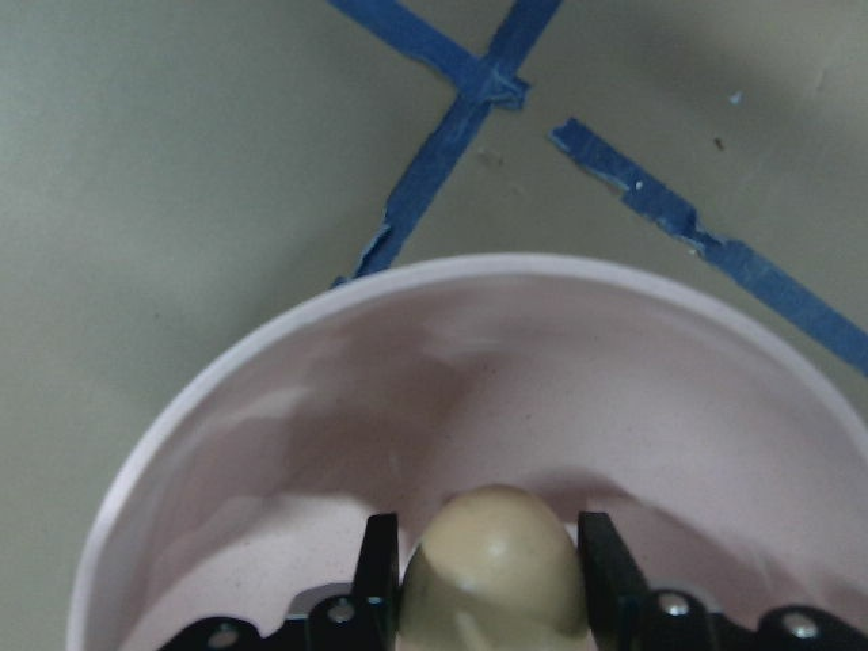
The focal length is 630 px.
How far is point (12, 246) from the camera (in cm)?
16.2
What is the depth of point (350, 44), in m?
0.16
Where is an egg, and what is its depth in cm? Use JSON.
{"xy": [492, 577], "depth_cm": 13.3}
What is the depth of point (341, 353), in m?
0.16
